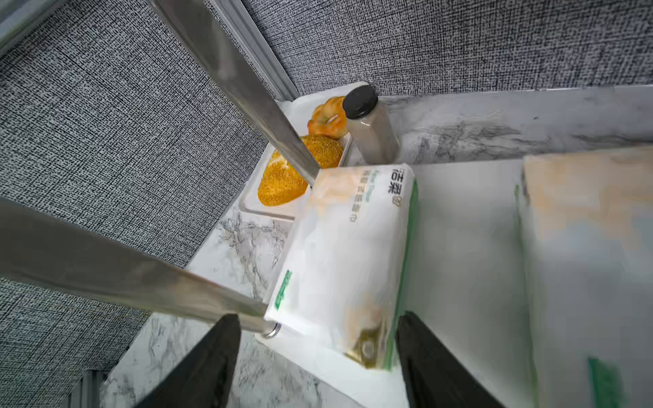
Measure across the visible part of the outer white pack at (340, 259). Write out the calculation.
Actual size ≈ 12.9 cm
Opposite edges: (327, 346), (354, 167)
Size in the image = sqrt((354 - 327)^2 + (346 - 167)^2) = 181 px
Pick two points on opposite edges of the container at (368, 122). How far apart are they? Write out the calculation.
Actual size ≈ 5.3 cm
Opposite edges: (350, 133), (389, 119)
Size in the image = sqrt((389 - 350)^2 + (133 - 119)^2) = 41 px
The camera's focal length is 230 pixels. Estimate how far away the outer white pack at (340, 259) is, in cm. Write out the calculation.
Depth = focal length * actual size / size in the image = 230 * 12.9 / 181 = 16.4 cm
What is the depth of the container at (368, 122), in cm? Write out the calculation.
Depth = focal length * actual size / size in the image = 230 * 5.3 / 41 = 29.7 cm
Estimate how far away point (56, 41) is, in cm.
35.5
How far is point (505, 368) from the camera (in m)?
0.135
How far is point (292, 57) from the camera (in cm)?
55.4
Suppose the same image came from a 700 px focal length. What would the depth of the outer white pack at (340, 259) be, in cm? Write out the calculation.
Depth = focal length * actual size / size in the image = 700 * 12.9 / 181 = 49.9 cm
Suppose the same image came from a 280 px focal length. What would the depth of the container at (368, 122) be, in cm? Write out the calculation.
Depth = focal length * actual size / size in the image = 280 * 5.3 / 41 = 36.2 cm
